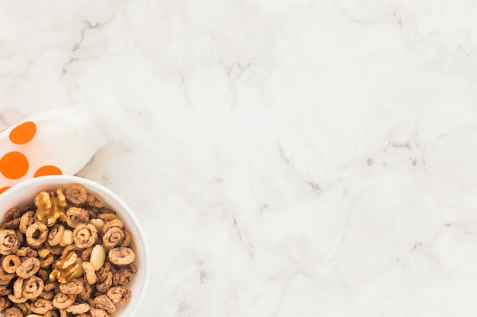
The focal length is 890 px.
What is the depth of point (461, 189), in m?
0.952
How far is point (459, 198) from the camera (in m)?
0.951
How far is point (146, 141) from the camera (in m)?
0.902
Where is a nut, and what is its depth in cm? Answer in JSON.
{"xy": [50, 207], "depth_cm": 78.7}
